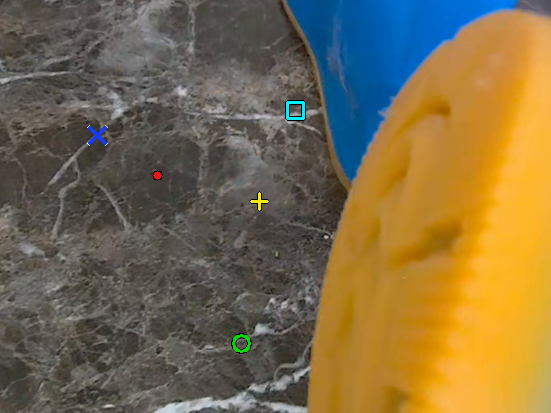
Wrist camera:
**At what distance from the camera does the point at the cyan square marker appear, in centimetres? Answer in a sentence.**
The camera sees the point at the cyan square marker at a depth of 37.4 centimeters.

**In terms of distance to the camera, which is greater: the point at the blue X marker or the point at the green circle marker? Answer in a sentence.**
Of the point at the blue X marker and the point at the green circle marker, the one with the larger depth is the point at the blue X marker.

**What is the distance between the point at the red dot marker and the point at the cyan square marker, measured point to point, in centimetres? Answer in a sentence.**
As the crow flies, the point at the red dot marker to the point at the cyan square marker is 9.9 centimeters.

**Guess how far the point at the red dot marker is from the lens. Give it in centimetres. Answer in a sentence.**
The z-distance from the camera to the point at the red dot marker is 36.8 centimeters.

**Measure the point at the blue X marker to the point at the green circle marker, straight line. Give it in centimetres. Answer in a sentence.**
The vector from the point at the blue X marker to the point at the green circle marker has a length of 16.2 centimeters.

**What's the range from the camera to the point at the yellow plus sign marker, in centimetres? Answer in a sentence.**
Along the camera's viewing axis, the point at the yellow plus sign marker is 35.6 centimeters out.

